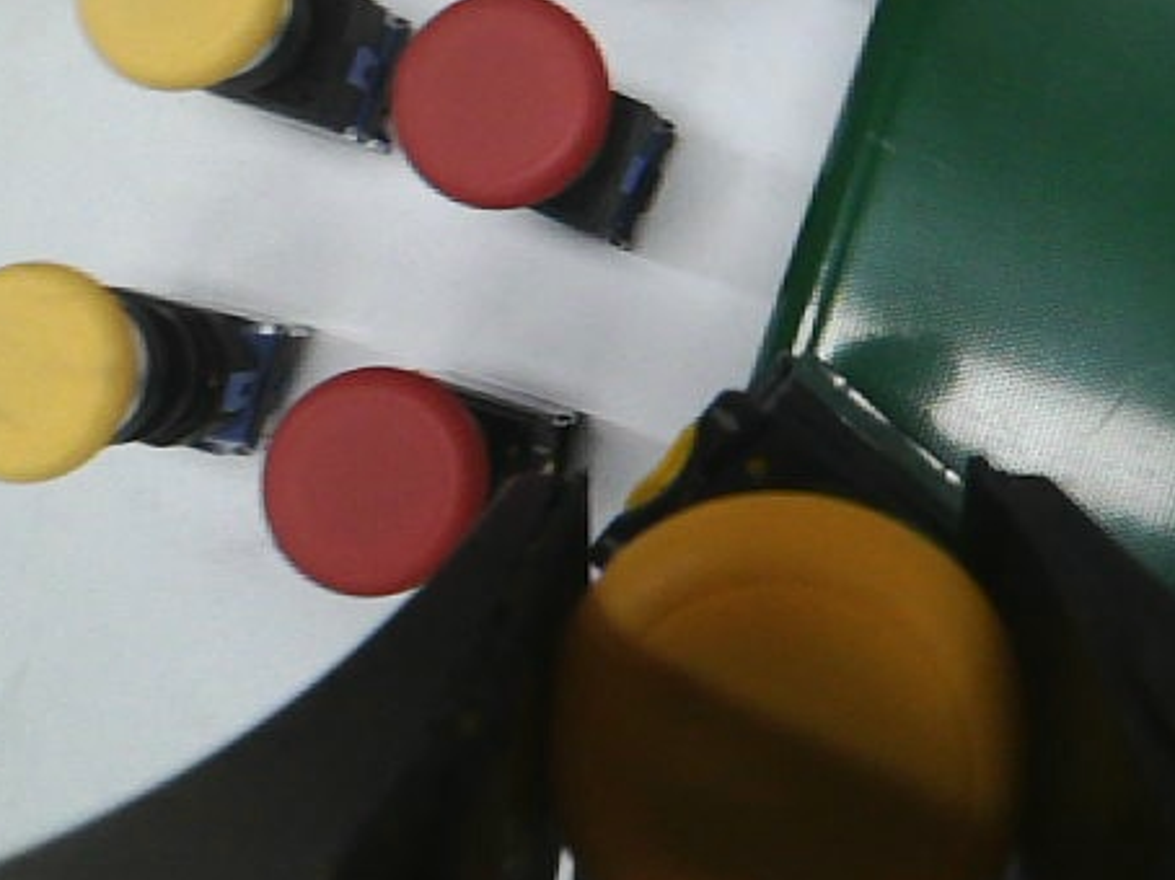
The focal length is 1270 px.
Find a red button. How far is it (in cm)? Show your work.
Pixel: (503, 81)
Edges: (392, 100), (609, 100)
Apparent span = 609 - 392 = 217 px
Actual span ≈ 3.8 cm
Distance from the camera = focal length × actual span / apparent span = 1270 × 3.8 / 217 = 22.2 cm
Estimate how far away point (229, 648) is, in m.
0.289
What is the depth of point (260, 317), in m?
0.294
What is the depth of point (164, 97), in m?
0.301
